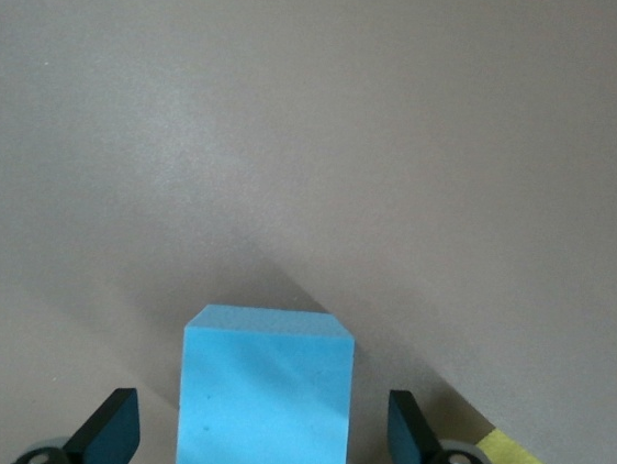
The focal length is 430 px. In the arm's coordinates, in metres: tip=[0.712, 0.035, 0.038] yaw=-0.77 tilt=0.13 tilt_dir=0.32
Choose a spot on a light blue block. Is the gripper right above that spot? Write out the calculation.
Light blue block: at (266, 373)
Spot straight below the gripper: (263, 417)
Offset right in the picture ≈ 0.002 m
Offset up in the picture ≈ 0.020 m
Picture right, in the arm's axes = (cos(yaw), sin(yaw)) = (cos(-0.77), sin(-0.77)) = (0.718, -0.696)
Picture up, in the arm's axes = (-sin(yaw), cos(yaw)) = (0.696, 0.718)
Move = offset right · picture right + offset up · picture up = 0.002 · (0.718, -0.696) + 0.020 · (0.696, 0.718) = (0.015, 0.013) m
Target = tip + move = (0.712, 0.035) + (0.015, 0.013) = (0.727, 0.048) m
Length of the move = √(0.015² + 0.013²) = 0.01985 m
Lined up (within 0.02 m)? 0.01985 < 0.02, so yes
